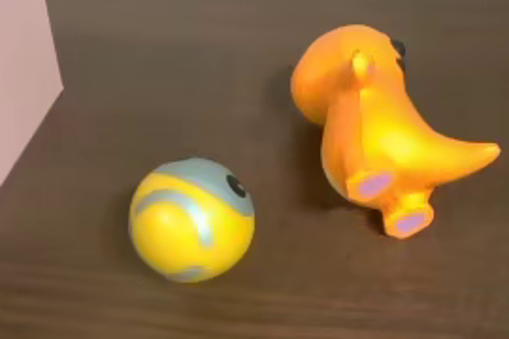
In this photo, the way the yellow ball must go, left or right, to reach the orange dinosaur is right.
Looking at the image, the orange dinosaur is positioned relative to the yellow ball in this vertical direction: up.
